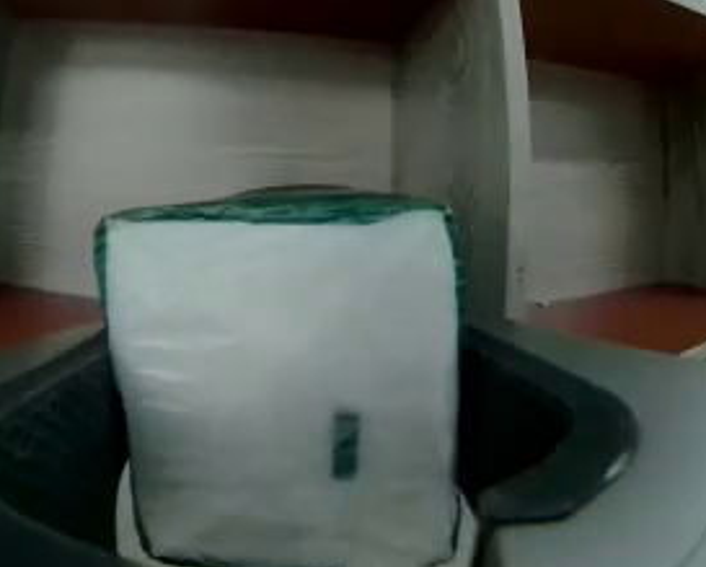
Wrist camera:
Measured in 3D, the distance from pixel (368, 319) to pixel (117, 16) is 261 millimetres.
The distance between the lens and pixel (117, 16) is 188 millimetres.
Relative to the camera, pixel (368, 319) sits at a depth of 87 millimetres.
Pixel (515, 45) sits 146 millimetres from the camera.
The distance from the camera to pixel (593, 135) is 321 millimetres.
